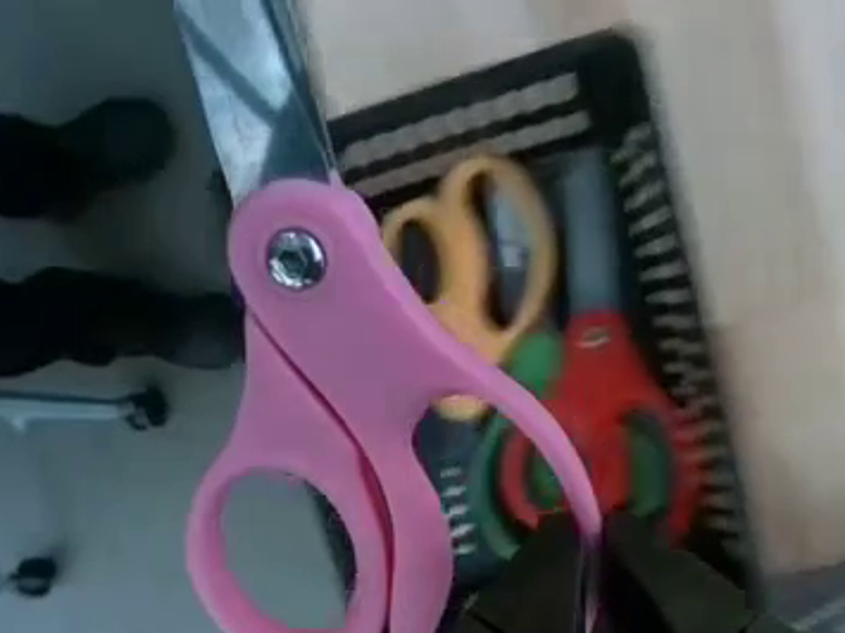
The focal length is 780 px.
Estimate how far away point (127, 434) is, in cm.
107.6
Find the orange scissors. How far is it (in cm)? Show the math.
Position in the image: (448, 215)
Opposite edges: (439, 186), (536, 322)
Size in pixels = sqrt((536 - 439)^2 + (322 - 186)^2) = 167 px
Actual size: about 4.7 cm
Distance = focal length * actual size / size in pixels = 780 * 4.7 / 167 = 22.0 cm
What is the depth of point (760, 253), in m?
0.23
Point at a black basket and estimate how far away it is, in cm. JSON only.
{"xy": [560, 103], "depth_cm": 18.9}
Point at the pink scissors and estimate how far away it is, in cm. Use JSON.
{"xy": [358, 360], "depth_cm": 9.4}
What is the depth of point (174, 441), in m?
1.07
